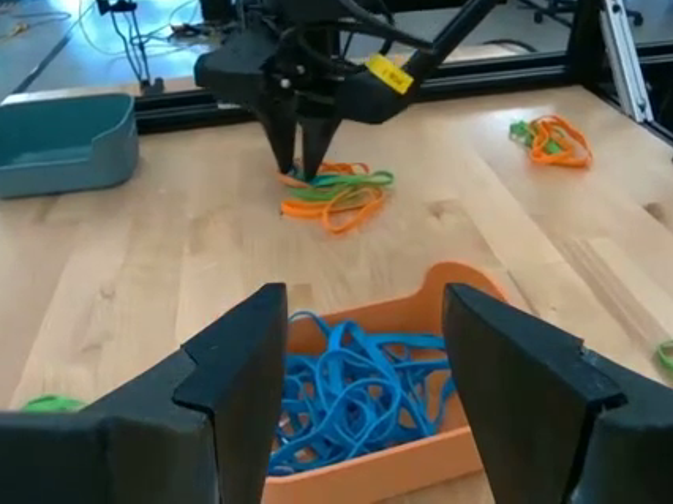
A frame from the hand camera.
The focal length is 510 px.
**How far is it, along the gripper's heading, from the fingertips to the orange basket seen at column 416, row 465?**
About 6.7 cm.

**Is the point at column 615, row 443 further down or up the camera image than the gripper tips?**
In the camera image, the point at column 615, row 443 appears further down.

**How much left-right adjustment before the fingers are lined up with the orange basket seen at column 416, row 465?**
Probably 2.8 cm right.

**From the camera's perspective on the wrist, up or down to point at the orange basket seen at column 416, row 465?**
Down, in its own frame.

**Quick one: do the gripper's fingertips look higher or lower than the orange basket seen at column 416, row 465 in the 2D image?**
The gripper's fingertips are higher in the 2D image.

